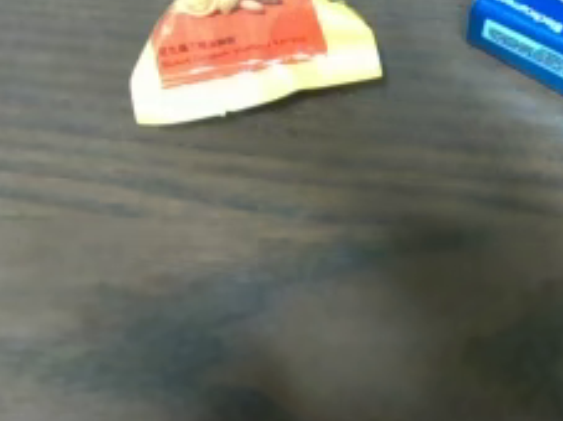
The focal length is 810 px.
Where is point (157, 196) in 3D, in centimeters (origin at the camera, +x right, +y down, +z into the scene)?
(-3.2, -0.4, 22.6)

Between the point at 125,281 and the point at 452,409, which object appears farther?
the point at 125,281

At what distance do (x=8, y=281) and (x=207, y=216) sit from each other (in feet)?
0.172

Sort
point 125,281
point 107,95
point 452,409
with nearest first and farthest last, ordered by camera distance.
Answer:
point 452,409
point 125,281
point 107,95

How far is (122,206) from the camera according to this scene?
0.225m

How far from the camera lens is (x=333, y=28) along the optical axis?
212mm

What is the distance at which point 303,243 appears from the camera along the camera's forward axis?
0.705ft

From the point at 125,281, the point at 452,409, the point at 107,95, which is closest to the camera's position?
the point at 452,409

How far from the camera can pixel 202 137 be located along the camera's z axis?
0.231 meters

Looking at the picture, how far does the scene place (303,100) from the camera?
0.763ft

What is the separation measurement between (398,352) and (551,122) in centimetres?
8.0

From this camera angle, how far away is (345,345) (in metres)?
0.202

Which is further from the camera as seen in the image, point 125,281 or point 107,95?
point 107,95

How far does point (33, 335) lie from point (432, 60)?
131 millimetres

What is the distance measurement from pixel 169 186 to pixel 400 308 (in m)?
0.071

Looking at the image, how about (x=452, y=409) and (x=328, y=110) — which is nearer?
(x=452, y=409)

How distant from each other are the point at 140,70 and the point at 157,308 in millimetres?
63

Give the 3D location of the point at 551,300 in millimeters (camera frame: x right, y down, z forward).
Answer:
(70, 23, 200)

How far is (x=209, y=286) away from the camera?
0.213 metres

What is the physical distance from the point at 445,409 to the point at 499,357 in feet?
0.063

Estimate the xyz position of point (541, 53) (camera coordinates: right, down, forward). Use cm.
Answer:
(7.1, -4.3, 21.3)

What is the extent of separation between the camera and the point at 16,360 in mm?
212

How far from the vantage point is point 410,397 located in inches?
7.68
